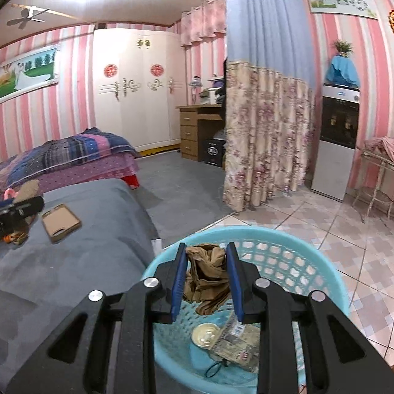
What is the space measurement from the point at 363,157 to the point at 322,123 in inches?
18.22

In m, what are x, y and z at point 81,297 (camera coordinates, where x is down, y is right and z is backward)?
(0.123, -0.146, -0.176)

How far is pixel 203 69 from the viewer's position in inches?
95.33

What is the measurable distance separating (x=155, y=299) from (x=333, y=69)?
1.91m

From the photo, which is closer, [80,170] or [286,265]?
[286,265]

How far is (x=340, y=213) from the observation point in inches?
45.28

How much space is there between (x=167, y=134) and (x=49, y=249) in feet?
9.59

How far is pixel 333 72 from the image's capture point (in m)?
1.03

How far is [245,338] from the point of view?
0.906ft

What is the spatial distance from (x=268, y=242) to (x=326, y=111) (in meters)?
1.56

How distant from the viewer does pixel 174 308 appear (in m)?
0.07

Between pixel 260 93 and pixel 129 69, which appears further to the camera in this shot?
pixel 129 69

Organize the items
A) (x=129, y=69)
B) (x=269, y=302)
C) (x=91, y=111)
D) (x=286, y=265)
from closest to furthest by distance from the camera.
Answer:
(x=269, y=302), (x=286, y=265), (x=129, y=69), (x=91, y=111)

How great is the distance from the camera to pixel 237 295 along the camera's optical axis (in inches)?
2.75

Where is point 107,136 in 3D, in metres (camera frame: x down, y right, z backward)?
(-0.476, -0.710, -1.294)

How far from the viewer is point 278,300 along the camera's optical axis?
2.35 inches

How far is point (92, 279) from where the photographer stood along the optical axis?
0.20 meters
